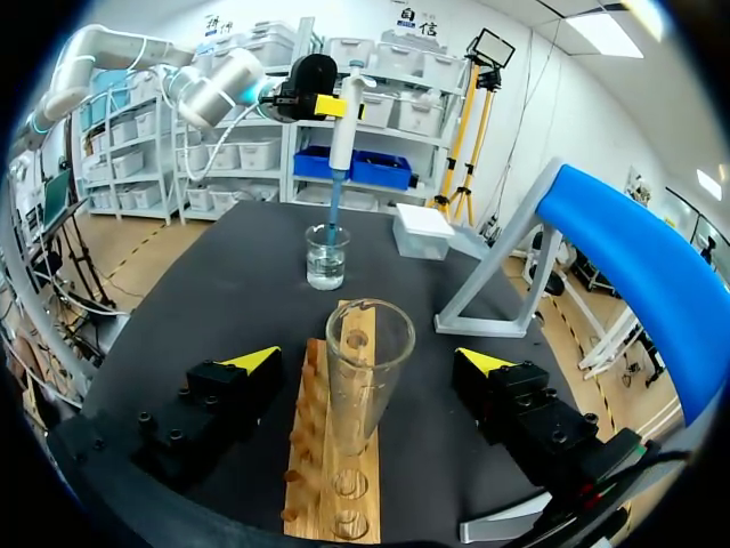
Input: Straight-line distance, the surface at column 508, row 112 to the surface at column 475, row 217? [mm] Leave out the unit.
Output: 1203
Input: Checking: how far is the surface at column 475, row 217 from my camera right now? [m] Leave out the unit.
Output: 2.372
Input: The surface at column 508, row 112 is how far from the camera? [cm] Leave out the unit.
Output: 170.3
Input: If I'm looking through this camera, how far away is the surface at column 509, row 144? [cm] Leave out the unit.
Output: 189.2
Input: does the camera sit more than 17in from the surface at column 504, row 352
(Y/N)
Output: N
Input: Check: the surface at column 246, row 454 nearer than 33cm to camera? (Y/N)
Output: Y
